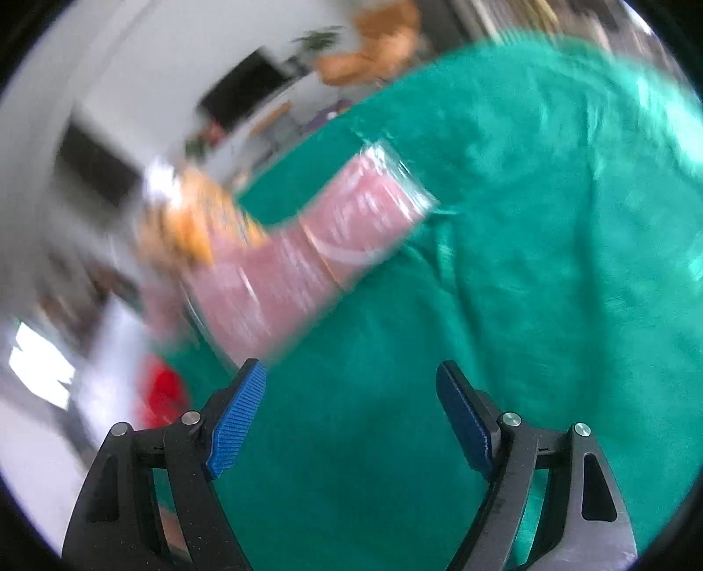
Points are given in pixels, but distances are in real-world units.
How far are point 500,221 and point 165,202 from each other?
26.6cm

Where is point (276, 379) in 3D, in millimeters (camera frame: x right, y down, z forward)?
(-61, 76, 220)

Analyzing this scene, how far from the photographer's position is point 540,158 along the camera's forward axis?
0.567 feet

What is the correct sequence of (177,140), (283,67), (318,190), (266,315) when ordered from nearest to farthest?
(266,315) < (318,190) < (283,67) < (177,140)

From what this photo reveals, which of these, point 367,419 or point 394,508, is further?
point 367,419

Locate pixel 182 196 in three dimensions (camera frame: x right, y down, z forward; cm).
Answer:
(-14.1, -8.2, 19.2)

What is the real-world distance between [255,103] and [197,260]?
8.922ft

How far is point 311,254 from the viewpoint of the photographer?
198 millimetres

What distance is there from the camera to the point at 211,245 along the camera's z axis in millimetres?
211

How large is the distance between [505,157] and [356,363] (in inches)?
8.71

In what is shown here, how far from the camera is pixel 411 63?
5.357ft

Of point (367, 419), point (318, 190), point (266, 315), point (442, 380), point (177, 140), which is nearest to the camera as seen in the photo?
point (442, 380)

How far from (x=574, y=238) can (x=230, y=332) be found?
275 mm

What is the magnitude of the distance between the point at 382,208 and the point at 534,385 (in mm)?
154

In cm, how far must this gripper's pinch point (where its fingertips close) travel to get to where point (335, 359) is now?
7.0

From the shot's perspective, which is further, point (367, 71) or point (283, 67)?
point (283, 67)

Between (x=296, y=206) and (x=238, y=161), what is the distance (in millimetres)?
2622

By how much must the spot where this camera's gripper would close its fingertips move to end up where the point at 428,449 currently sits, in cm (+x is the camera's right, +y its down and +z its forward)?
(4.5, 5.3, 0.2)

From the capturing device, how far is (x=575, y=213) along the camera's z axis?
0.138 metres

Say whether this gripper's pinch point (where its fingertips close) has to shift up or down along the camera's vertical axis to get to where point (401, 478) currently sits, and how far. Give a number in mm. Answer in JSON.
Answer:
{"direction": "down", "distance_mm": 72}

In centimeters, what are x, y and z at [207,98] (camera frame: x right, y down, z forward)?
(-137.5, -189.7, 189.6)

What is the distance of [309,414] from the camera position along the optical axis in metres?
0.185

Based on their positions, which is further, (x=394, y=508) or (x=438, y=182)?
(x=438, y=182)

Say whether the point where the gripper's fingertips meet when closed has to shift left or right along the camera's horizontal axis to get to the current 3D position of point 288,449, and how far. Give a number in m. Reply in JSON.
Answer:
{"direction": "left", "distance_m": 0.046}

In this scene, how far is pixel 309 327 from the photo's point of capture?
22.8 centimetres

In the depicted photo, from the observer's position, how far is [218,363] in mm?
279

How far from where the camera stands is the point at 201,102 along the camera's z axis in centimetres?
191.2
